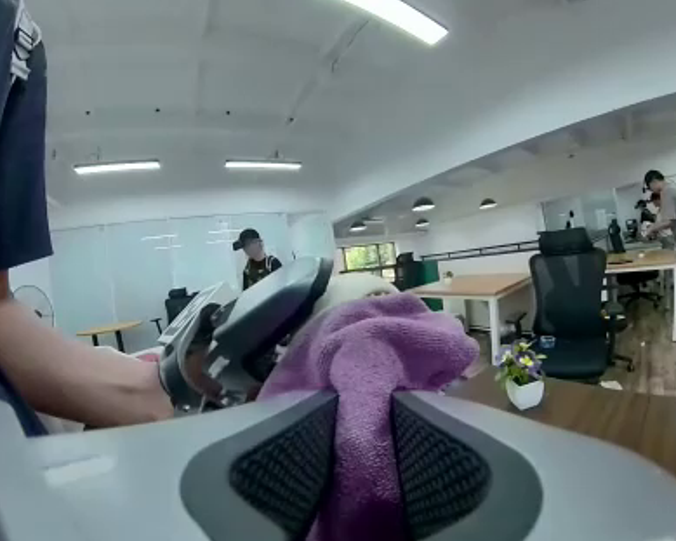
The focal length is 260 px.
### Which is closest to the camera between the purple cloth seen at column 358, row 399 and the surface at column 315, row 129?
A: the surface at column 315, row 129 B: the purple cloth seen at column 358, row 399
B

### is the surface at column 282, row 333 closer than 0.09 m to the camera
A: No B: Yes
A

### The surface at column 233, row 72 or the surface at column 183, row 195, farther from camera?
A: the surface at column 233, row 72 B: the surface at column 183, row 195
B

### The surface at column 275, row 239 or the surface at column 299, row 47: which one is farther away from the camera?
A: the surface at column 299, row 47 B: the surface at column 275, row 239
B

